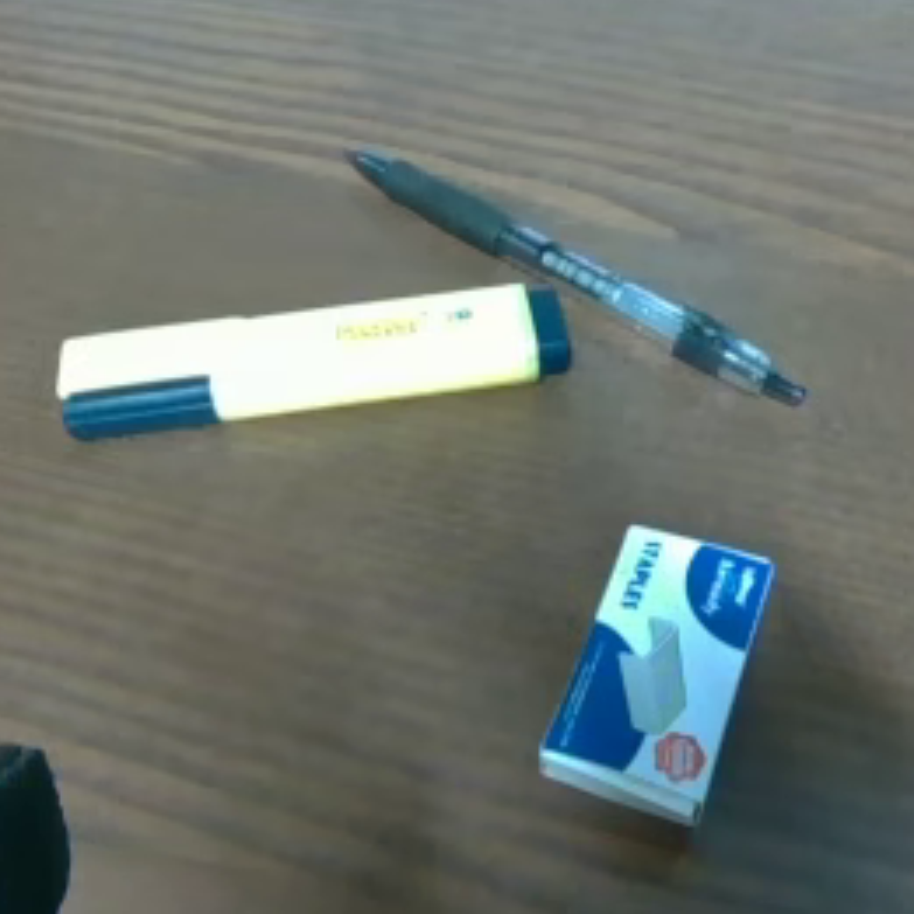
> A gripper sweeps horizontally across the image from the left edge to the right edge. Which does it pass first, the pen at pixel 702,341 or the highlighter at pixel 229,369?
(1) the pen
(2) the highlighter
2
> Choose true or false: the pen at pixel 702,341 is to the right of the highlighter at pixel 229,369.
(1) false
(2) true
2
